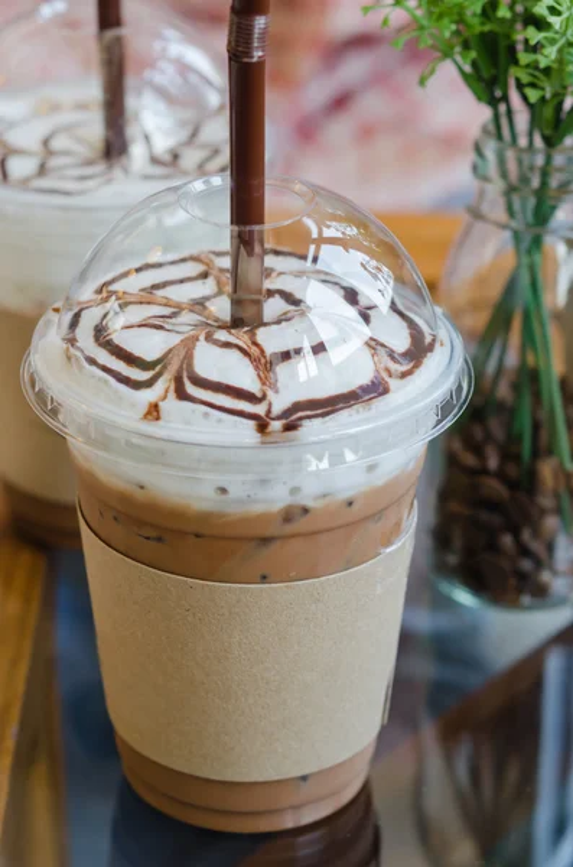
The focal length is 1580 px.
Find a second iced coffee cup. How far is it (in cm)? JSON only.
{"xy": [250, 489], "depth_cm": 34.1}
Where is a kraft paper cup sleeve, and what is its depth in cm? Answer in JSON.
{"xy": [246, 662], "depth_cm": 36.6}
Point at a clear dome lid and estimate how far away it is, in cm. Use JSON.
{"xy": [267, 366], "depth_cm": 34.4}
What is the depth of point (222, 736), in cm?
37.7
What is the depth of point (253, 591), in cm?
35.4
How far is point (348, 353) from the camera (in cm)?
35.0
